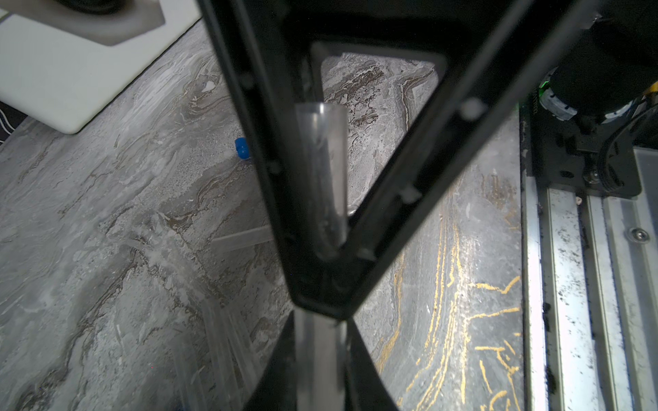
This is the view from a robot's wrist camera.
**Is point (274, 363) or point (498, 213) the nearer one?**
point (274, 363)

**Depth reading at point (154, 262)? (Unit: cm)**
24.3

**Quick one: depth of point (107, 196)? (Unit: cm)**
28.3

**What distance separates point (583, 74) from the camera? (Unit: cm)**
20.4

